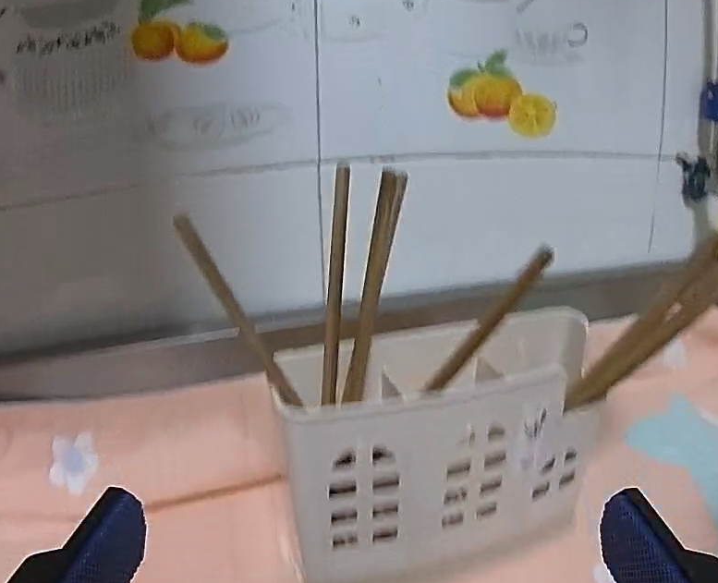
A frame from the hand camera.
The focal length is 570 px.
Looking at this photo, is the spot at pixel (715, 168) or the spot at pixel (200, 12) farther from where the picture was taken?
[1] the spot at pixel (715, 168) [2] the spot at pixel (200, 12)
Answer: 1
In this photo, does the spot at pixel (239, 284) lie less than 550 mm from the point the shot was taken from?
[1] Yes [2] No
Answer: 1
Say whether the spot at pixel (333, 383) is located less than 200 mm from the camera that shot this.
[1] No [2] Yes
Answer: 1
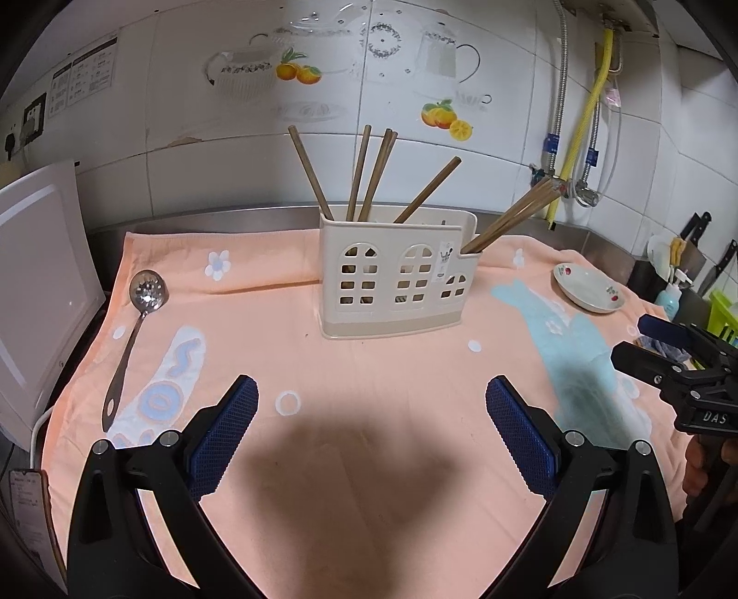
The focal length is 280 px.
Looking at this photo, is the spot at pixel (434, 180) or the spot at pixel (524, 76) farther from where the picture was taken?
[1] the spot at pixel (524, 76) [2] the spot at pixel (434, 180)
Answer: 1
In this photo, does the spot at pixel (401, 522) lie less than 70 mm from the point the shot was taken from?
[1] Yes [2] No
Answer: 2
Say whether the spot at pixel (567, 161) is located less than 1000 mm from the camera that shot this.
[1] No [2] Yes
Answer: 2
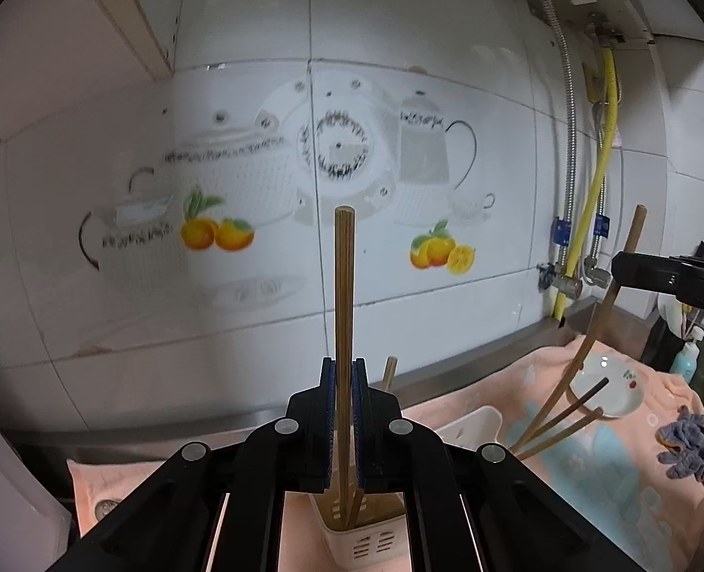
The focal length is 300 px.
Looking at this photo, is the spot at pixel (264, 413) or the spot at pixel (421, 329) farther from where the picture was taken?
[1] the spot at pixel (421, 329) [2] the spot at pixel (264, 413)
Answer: 1
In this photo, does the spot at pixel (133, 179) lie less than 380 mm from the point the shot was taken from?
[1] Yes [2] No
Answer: 1
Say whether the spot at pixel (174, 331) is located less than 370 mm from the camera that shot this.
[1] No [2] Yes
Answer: 2
